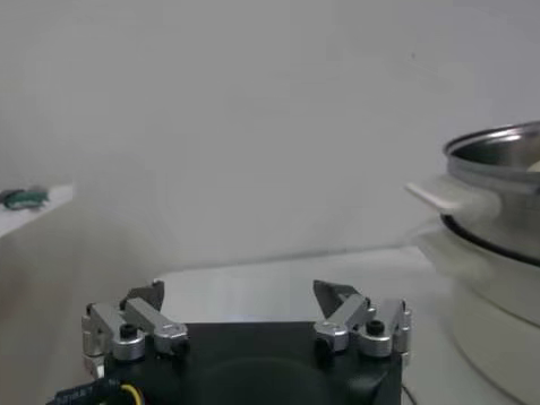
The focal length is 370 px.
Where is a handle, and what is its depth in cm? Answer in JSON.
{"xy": [460, 200], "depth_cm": 30.9}
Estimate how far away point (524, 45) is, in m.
0.575
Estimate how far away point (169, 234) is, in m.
0.721
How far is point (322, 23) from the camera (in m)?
0.596
